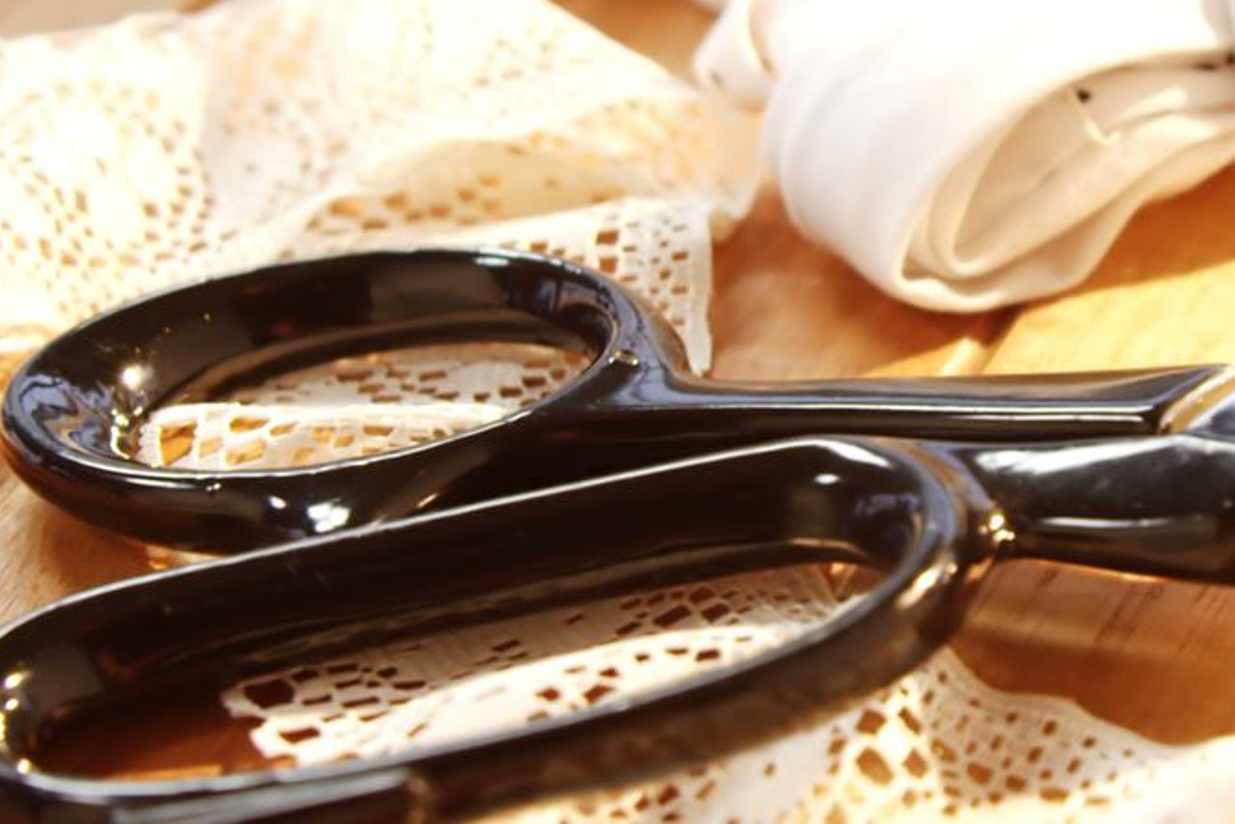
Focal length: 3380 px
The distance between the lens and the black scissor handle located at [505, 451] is 29.4 centimetres.
